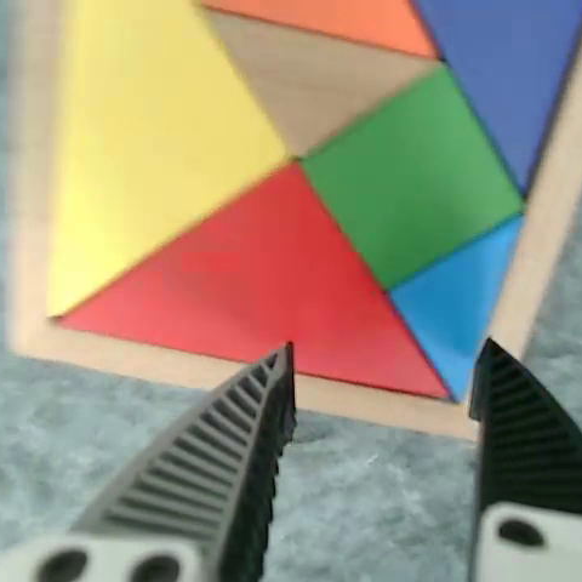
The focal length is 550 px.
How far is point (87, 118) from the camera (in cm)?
11.6
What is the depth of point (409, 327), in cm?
13.1
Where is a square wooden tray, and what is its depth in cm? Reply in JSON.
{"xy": [569, 182], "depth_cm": 11.7}
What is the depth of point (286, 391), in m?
0.113
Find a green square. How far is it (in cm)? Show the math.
Pixel: (411, 176)
Endpoints: (340, 225), (485, 137)
Apparent size = √((485 − 340)² + (225 − 137)²) = 170 px
Actual size ≈ 3.6 cm
Depth = focal length × actual size / apparent size = 550 × 3.6 / 170 = 11.6 cm
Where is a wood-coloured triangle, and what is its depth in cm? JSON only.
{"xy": [302, 79], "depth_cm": 11.3}
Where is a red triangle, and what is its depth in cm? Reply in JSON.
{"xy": [261, 292], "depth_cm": 12.9}
